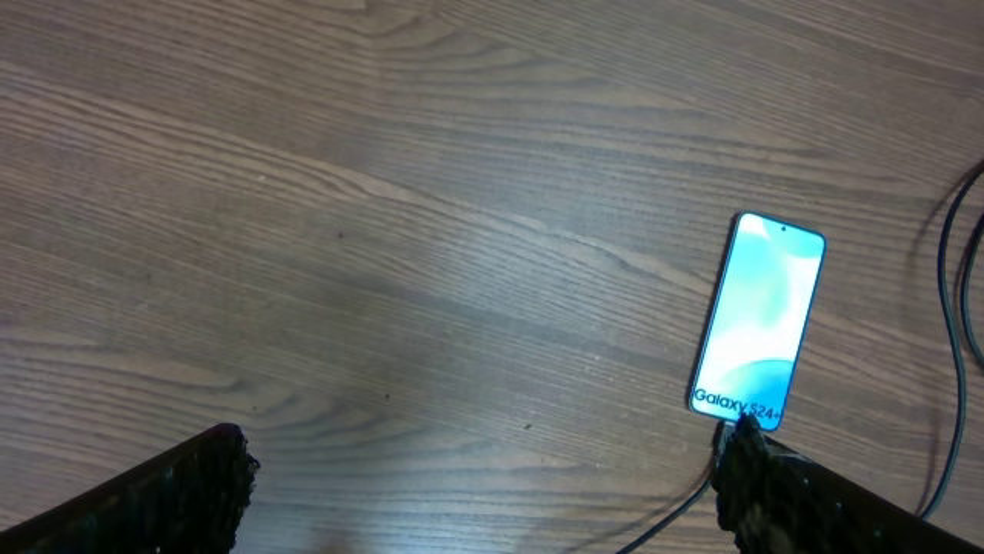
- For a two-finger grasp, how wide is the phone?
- 75 mm.
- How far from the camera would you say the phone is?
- 380 mm.
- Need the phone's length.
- 156 mm.
